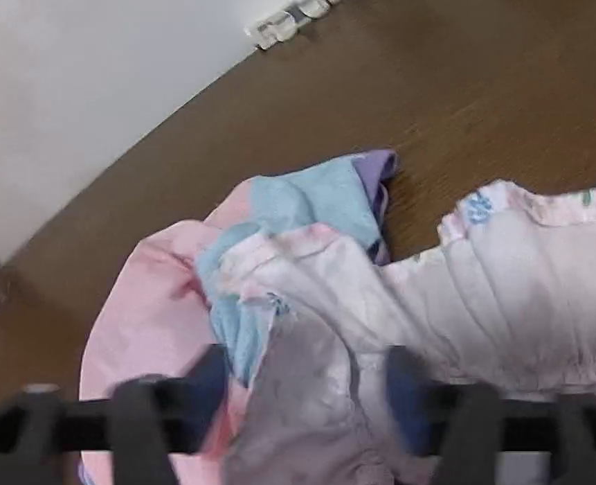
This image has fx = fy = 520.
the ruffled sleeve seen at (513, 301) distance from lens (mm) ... 137
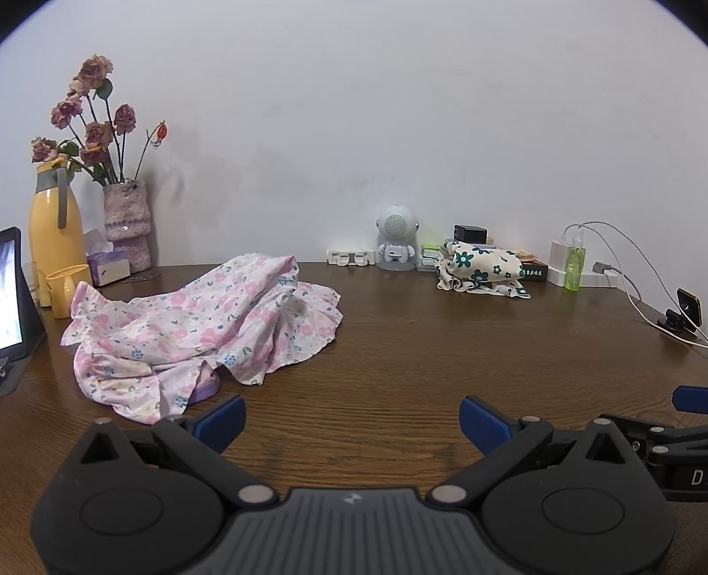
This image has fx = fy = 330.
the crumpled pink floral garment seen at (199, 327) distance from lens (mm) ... 309
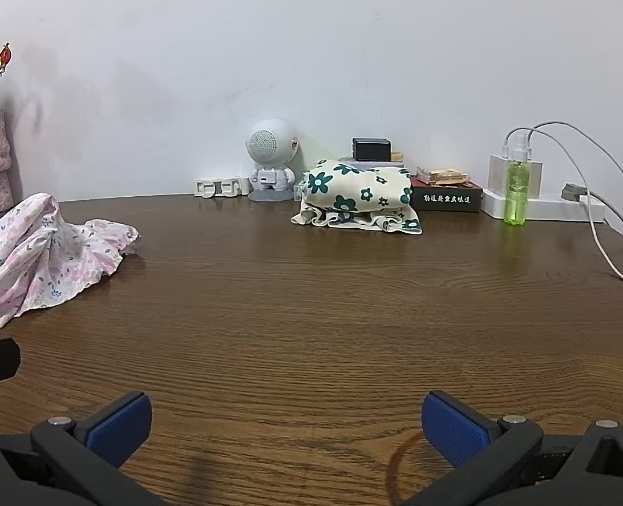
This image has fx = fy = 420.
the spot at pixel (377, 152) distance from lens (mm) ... 645
